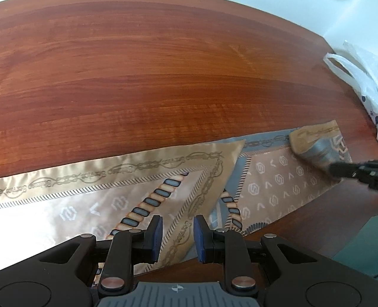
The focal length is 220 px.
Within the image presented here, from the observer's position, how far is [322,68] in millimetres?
592

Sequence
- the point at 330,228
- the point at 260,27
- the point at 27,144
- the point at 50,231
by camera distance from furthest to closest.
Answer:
the point at 260,27 → the point at 330,228 → the point at 27,144 → the point at 50,231

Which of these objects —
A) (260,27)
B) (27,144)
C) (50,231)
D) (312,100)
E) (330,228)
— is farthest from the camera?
(260,27)

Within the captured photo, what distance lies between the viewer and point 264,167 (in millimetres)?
313

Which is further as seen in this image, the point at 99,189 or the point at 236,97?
the point at 236,97

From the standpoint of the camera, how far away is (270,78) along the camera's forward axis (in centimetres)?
42.8

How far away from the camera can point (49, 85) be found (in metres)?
0.249

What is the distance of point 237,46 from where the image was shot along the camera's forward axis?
0.441 m

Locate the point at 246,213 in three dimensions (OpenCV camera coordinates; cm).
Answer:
(7.4, 7.6, 27.1)

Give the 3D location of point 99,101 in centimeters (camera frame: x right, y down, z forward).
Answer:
(-11.5, -6.7, 26.5)

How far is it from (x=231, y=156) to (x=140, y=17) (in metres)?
0.322

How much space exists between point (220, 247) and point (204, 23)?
481 millimetres

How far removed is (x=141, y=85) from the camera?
300 mm

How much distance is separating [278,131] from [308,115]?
129mm

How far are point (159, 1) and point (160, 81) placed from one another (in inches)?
10.81

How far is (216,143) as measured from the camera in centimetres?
30.2

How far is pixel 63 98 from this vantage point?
0.815ft

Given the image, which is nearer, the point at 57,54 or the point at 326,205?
the point at 57,54

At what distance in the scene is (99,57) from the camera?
0.298 m

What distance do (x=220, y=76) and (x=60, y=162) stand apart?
11.28 inches

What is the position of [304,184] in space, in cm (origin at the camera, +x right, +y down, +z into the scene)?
(19.3, 4.9, 33.3)

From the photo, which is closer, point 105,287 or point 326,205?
point 105,287

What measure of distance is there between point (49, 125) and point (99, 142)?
6.7cm
